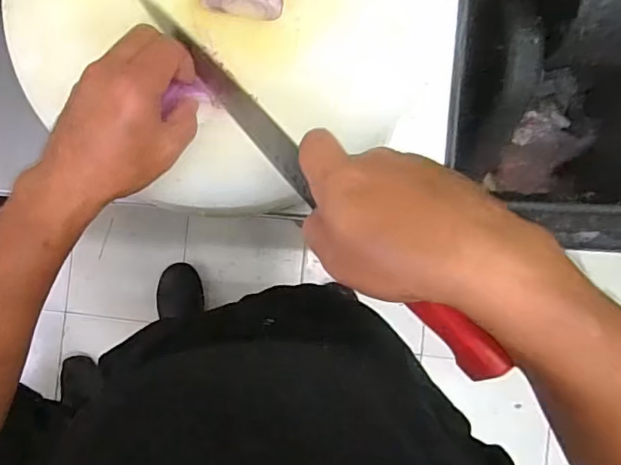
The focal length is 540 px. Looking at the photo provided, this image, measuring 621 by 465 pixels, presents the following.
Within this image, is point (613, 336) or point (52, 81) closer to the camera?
point (613, 336)

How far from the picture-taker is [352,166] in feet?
1.04

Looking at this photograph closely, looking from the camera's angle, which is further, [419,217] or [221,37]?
[221,37]

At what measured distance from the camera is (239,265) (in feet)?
4.33

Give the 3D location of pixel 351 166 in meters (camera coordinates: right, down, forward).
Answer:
(0.019, -0.037, 0.317)

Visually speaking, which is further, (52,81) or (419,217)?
(52,81)

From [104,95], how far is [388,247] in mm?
200

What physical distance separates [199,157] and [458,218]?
21.4cm

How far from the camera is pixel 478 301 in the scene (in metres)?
0.28

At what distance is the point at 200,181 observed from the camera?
1.403ft

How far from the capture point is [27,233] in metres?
0.31

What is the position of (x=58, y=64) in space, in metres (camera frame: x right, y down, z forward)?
(-0.214, -0.143, 0.423)

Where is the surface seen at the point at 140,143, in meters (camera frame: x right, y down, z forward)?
(-0.114, -0.059, 0.343)

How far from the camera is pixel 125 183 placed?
13.61 inches

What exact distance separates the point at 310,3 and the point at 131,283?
41.33 inches

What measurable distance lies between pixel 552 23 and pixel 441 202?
13.13 inches

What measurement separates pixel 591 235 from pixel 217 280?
2.608ft

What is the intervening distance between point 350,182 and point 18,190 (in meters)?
0.21

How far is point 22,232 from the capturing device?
0.31 metres

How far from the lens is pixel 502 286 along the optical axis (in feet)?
0.92

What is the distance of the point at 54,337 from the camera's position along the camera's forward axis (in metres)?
1.26
